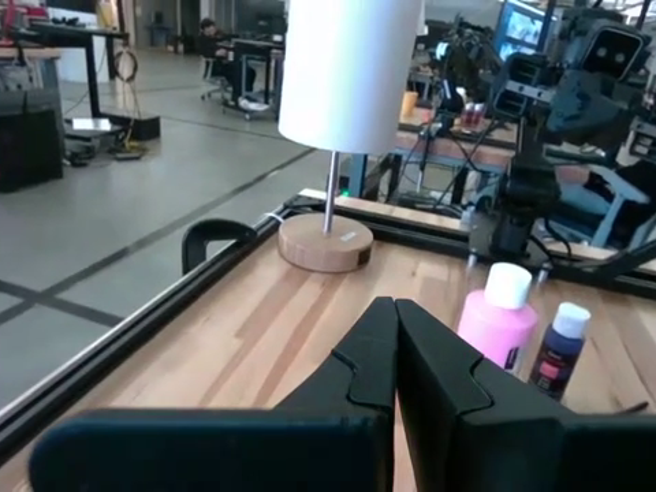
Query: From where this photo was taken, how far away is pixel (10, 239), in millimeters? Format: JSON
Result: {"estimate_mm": 2430}
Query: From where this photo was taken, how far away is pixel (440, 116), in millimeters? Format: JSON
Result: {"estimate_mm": 1736}
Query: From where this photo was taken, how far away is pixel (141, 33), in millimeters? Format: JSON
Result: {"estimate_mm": 5590}
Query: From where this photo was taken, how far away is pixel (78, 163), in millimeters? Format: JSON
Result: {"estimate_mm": 3630}
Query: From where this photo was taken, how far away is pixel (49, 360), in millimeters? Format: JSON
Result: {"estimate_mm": 1611}
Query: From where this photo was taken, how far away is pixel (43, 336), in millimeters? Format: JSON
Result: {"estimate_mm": 1727}
